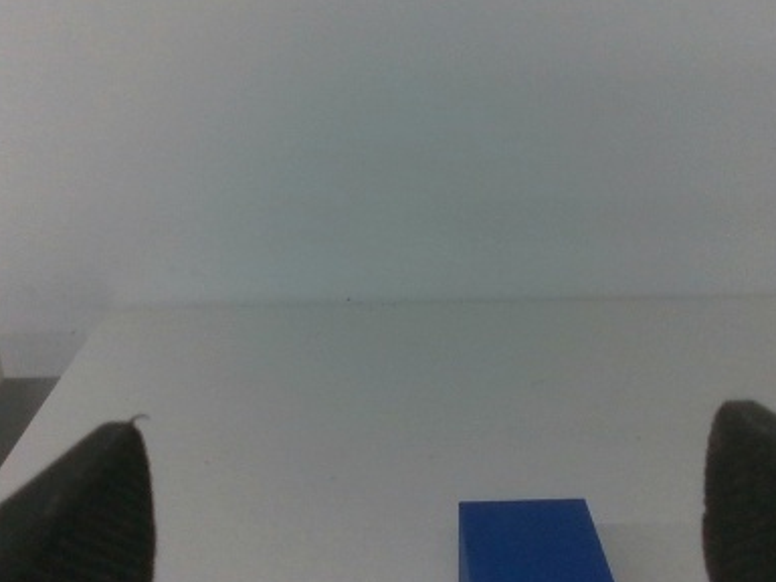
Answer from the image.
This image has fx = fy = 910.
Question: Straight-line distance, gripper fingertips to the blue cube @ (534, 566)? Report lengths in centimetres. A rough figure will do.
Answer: 23 cm.

